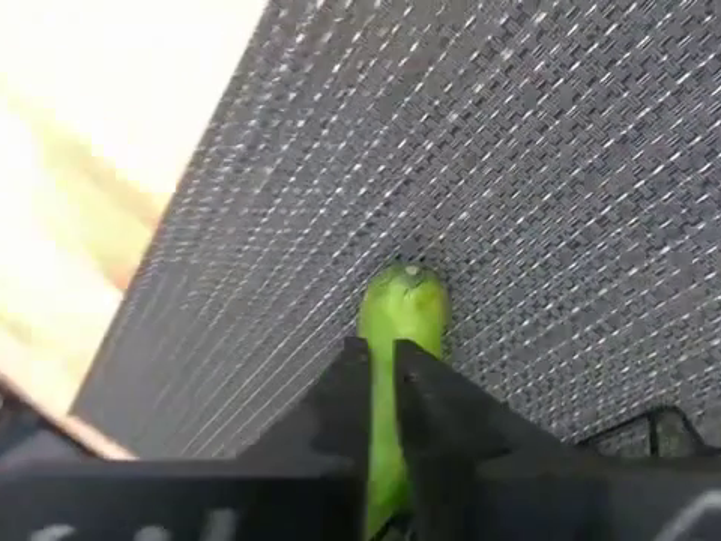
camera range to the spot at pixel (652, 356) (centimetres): 16.4
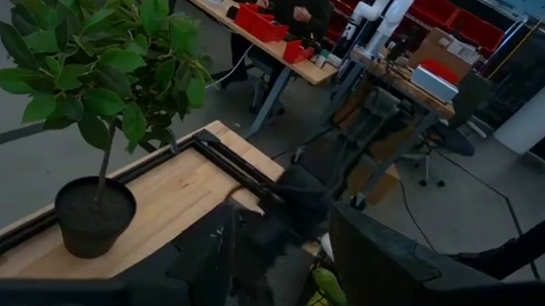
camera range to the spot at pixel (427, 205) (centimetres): 323.2
